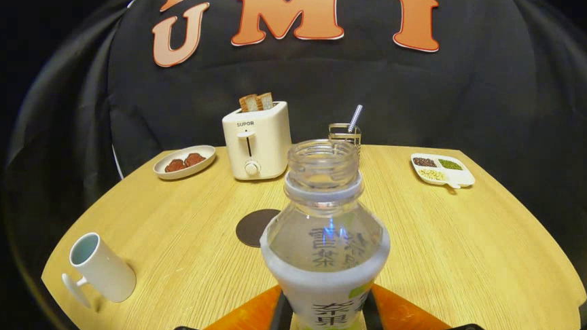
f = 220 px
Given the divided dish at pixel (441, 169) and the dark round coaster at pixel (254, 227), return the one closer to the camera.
The dark round coaster

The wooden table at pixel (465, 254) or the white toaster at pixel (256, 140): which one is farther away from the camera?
The white toaster

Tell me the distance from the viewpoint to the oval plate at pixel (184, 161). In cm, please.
60.9 cm

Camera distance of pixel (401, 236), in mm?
291 mm

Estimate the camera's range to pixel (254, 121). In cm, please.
42.4 cm

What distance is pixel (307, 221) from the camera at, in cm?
8.6 cm

